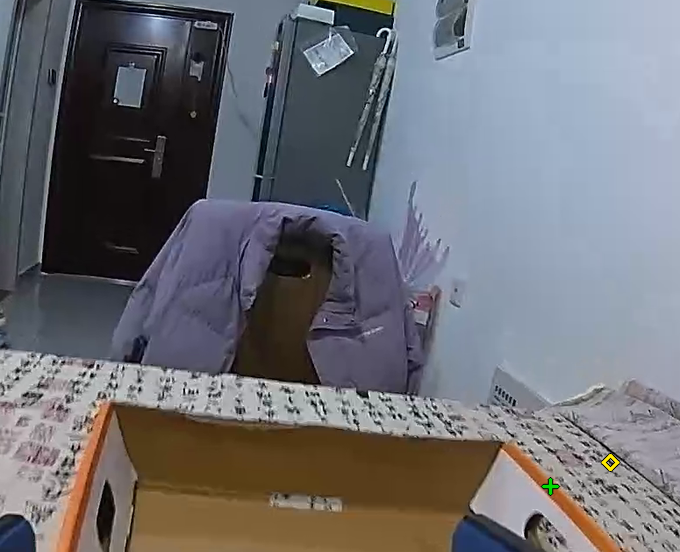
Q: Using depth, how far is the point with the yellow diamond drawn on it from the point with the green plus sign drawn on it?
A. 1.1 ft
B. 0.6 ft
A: A. 1.1 ft
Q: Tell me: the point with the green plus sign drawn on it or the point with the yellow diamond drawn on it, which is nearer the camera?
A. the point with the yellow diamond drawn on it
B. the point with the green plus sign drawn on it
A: B. the point with the green plus sign drawn on it
